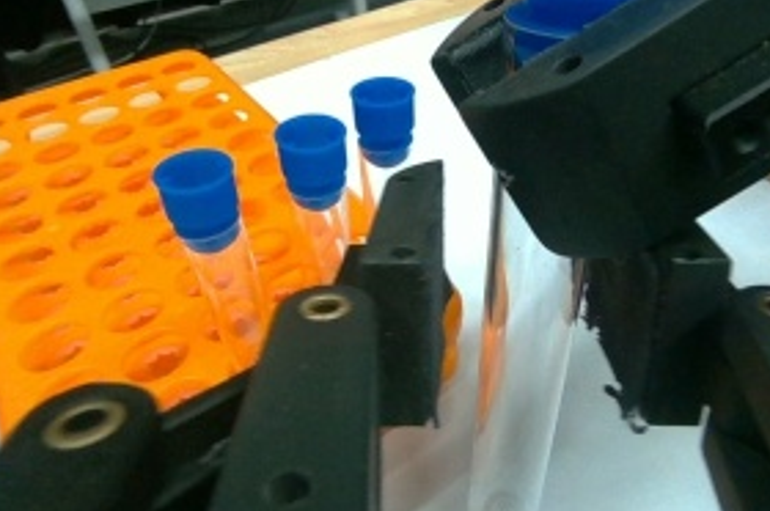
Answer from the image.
I need the length of the blue cap at 383,94. Report lengths in millimetres. Roughly is fine.
23mm.
Let's figure out how wide the blue cap at 383,94 is. Report lengths in millimetres. Roughly is fine.
14mm.
